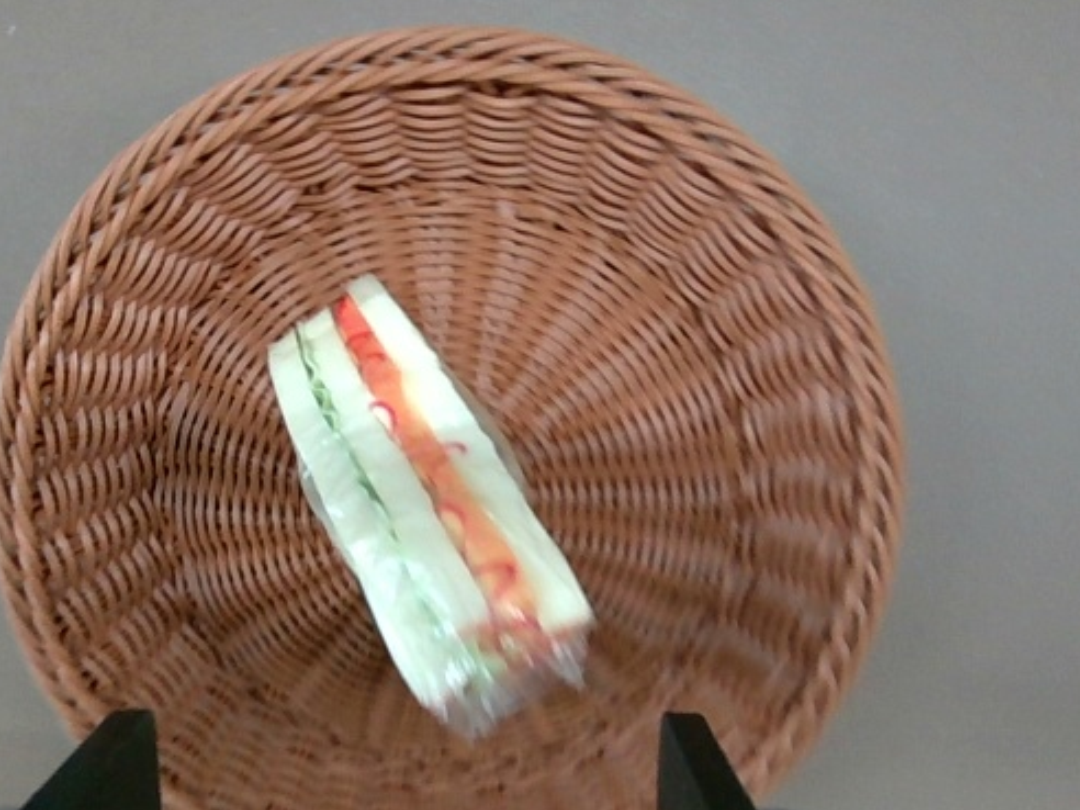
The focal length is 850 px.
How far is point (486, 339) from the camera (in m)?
0.305
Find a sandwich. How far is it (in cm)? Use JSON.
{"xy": [431, 510], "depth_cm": 22.4}
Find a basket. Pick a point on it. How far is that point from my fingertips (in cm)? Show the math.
Where the fingertips would meet: at (414, 725), depth ≈ 16.3 cm
Basket: at (758, 354), depth ≈ 29.2 cm
Forward = object depth - fingertip depth = 29.2 - 16.3 = 12.9 cm
Right of the fingertips ≈ 10.8 cm
Down from the fingertips ≈ -8.6 cm
Total distance = √(forward² + right² + down²) = √(12.9² + 10.8² + (-8.6)²) = 18.9 cm
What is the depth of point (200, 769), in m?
0.297
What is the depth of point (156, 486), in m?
0.317
